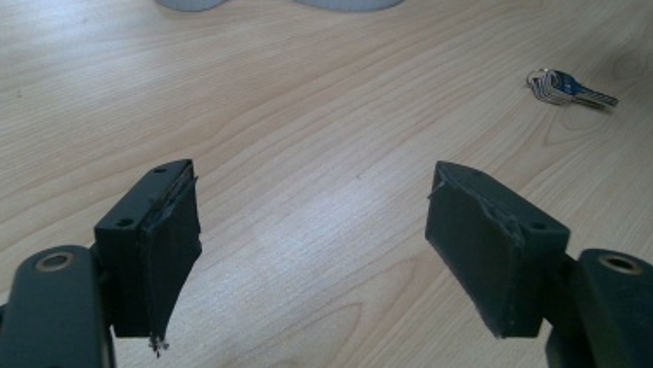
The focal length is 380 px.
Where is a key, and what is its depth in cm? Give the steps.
Pixel: (567, 87)
Endpoints: (527, 79), (615, 104)
Size in the image = sqrt((615 - 527)^2 + (104 - 79)^2) = 91 px
Real size ≈ 6.5 cm
Depth = focal length * real size / size in the image = 380 * 6.5 / 91 = 27.1 cm
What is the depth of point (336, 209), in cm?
20.1
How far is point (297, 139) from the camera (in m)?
0.225
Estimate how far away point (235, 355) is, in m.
0.155
